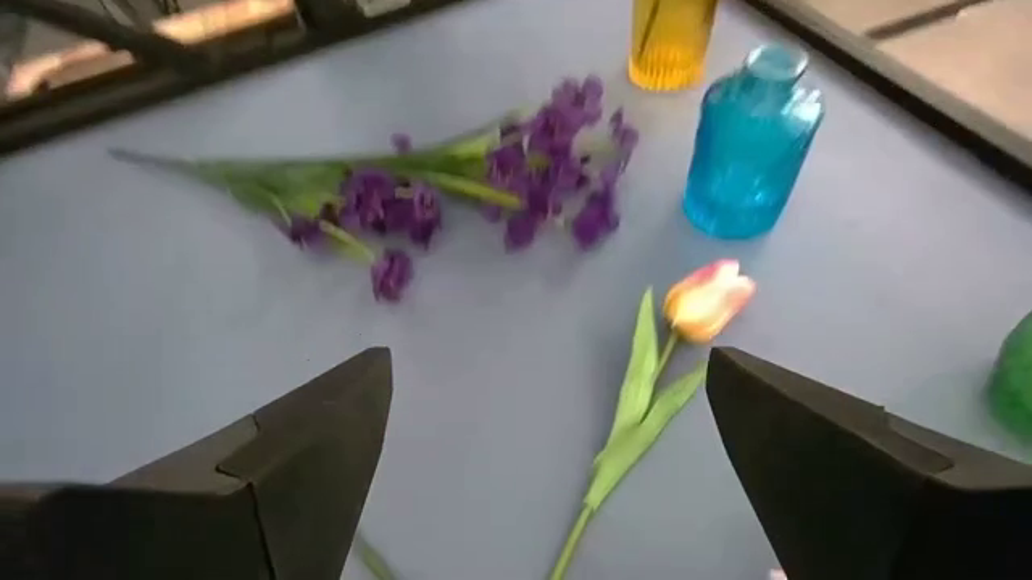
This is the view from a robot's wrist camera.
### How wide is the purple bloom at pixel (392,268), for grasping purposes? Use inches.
1.0 inches or so.

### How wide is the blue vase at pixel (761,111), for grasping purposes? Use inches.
2.5 inches or so.

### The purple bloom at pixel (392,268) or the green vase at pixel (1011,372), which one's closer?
I'd say the green vase.

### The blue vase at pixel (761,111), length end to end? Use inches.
Best guess, 4.4 inches.

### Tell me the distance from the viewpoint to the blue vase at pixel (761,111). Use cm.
Roughly 27.4 centimeters from the viewpoint.

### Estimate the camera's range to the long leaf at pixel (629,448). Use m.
Estimated at 0.264 meters.

